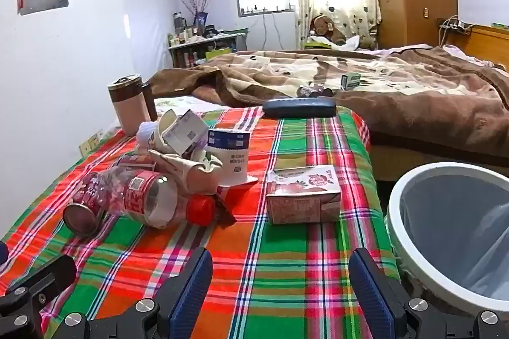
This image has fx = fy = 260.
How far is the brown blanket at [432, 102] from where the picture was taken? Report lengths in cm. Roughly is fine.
Depth: 68 cm.
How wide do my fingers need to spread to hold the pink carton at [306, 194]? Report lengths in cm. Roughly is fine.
It measures about 7 cm.
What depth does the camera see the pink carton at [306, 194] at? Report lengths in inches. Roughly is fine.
It's about 9 in away.
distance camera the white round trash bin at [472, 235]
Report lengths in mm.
Roughly 303 mm.
